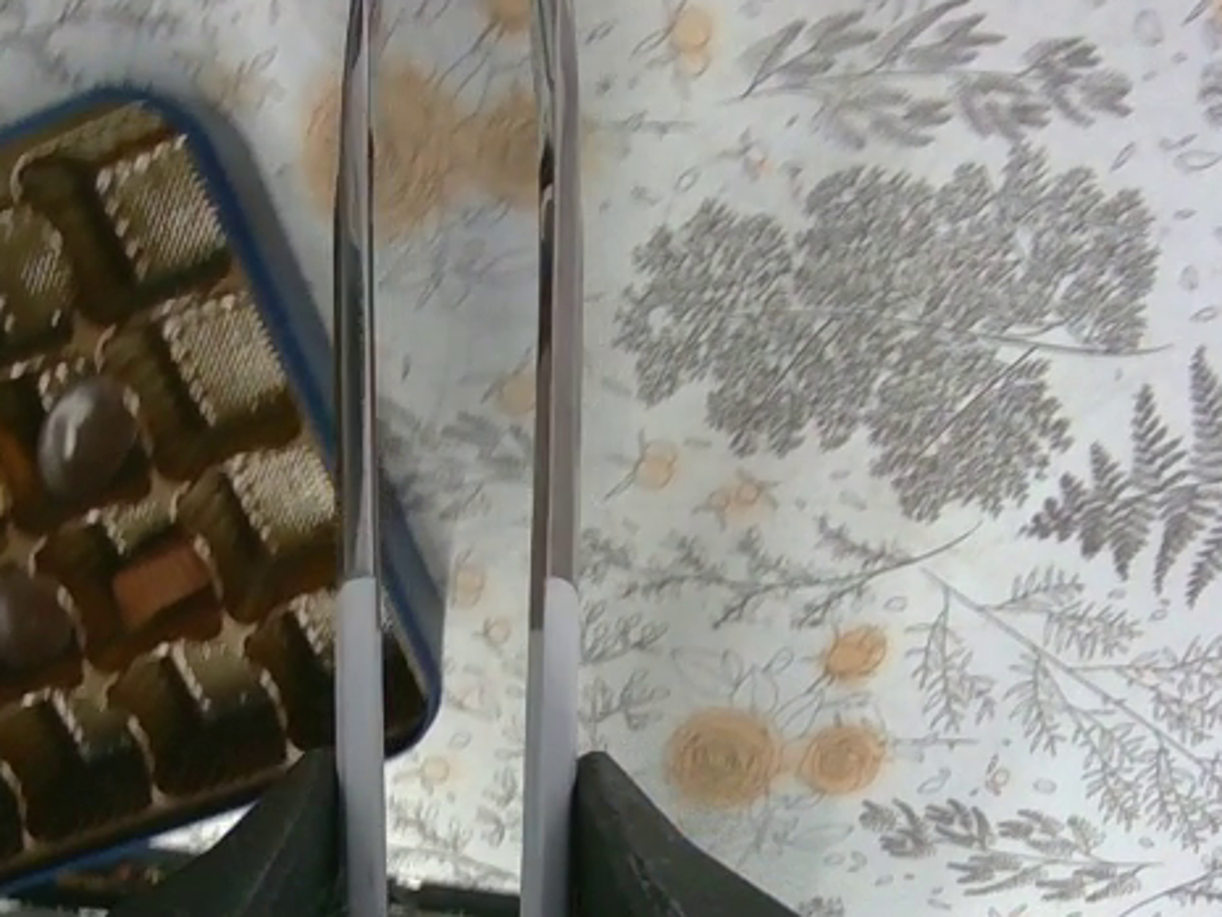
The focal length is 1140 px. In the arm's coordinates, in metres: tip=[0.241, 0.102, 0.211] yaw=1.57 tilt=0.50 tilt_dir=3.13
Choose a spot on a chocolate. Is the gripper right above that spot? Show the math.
Chocolate: pixel (85, 445)
Spot straight below the gripper: (461, 436)
Gap right in the picture ≈ -0.104 m
Gap up in the picture ≈ 0.005 m
Picture right, in the arm's axes = (cos(yaw), sin(yaw)) = (cos(1.57), sin(1.57)) = (0.001, 1.000)
Picture up, in the arm's axes = (-sin(yaw), cos(yaw)) = (-1.000, 0.001)
Move = gap right * picture right + gap up * picture up = -0.104 * (0.001, 1.000) + 0.005 * (-1.000, 0.001) = (-0.005, -0.104) m
Target = tip + move = (0.241, 0.102) + (-0.005, -0.104) = (0.236, -0.002) m
Distance to move = sqrt((-0.005)^2 + (-0.104)^2) = 0.104 m
Lined up (within 0.02 m)? 0.104 >= 0.02, so no
